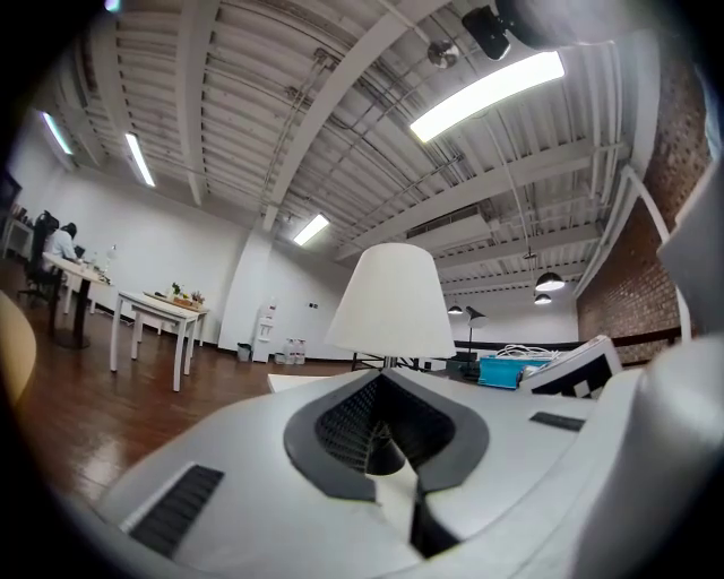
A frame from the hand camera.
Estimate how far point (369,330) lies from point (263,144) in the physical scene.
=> 8.8ft.
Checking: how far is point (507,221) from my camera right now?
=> 6.6ft.
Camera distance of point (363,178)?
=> 6.9ft.
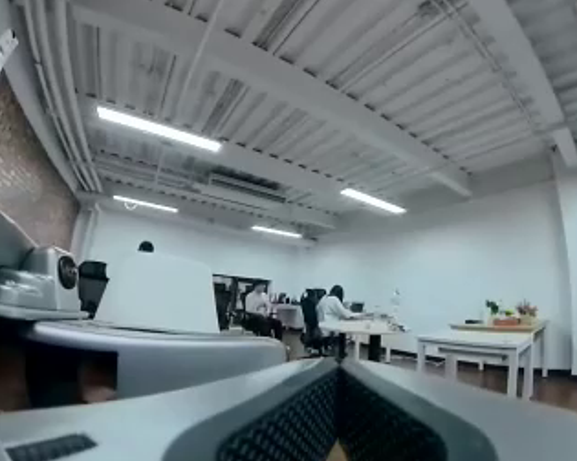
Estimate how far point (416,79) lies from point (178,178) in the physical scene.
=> 12.2ft.
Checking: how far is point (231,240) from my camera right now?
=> 17.6ft.
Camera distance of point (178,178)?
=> 14.2ft.
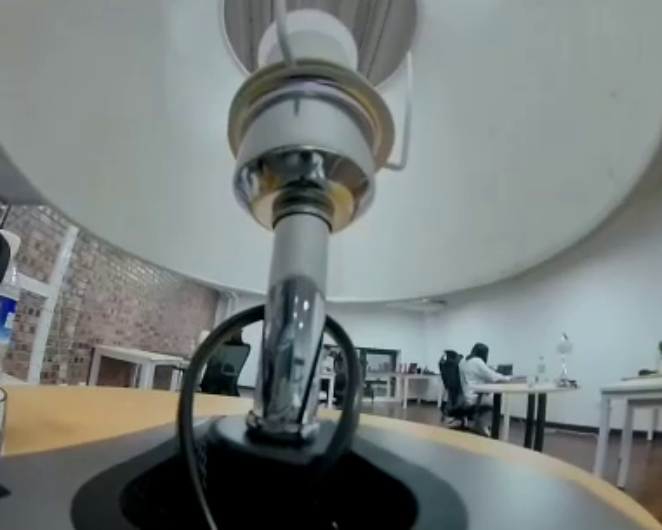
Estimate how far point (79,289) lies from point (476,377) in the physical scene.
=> 13.4ft.
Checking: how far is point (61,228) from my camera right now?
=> 3.9ft.
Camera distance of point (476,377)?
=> 9.4ft.
